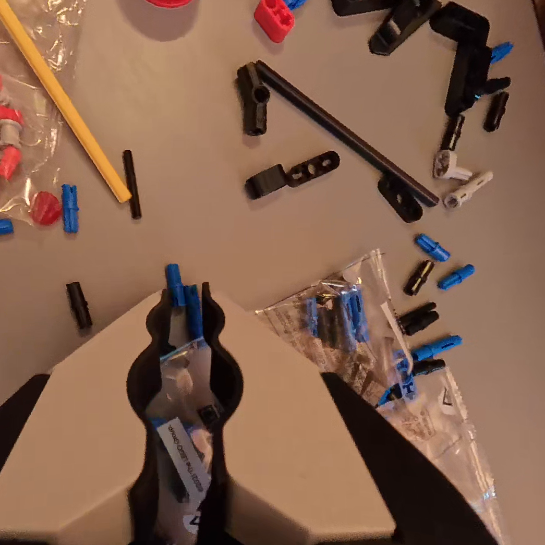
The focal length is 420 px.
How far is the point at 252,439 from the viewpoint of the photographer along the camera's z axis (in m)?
0.075

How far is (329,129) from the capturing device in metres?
0.185

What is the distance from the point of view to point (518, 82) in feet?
0.767

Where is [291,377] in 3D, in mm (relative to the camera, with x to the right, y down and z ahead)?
(3, 25, 94)

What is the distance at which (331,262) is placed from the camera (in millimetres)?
183

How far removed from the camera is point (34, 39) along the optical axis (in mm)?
141

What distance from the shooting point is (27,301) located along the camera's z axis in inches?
5.12

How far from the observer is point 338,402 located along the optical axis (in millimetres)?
88

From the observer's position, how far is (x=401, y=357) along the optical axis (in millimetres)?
186

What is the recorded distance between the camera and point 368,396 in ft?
0.583
